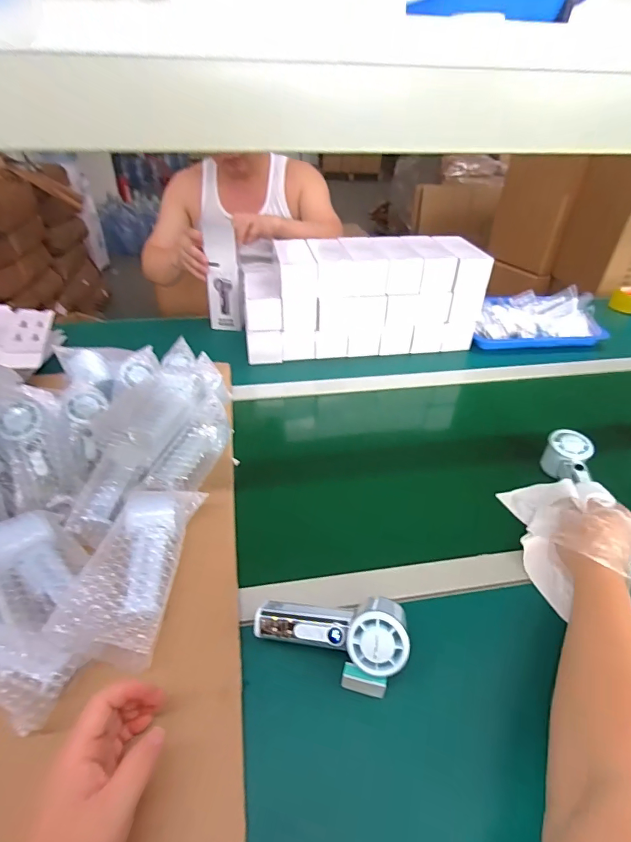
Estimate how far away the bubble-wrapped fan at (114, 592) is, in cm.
47.1
